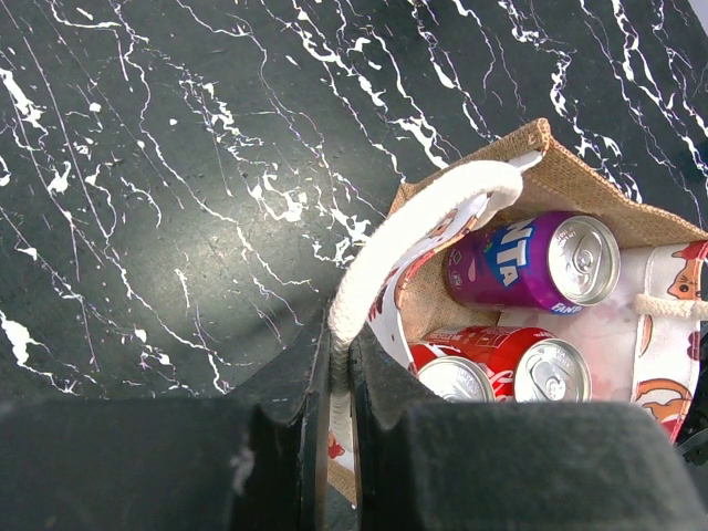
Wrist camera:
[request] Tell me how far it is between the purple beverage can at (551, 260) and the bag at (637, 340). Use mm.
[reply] around 71 mm
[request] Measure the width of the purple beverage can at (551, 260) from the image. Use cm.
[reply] around 5.5 cm
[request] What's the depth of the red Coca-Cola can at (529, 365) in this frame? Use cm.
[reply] around 23.6 cm
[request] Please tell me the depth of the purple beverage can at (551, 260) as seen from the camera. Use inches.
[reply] around 9.8 in
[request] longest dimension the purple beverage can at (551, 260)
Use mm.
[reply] around 118 mm
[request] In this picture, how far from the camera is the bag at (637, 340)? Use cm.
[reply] around 25.2 cm
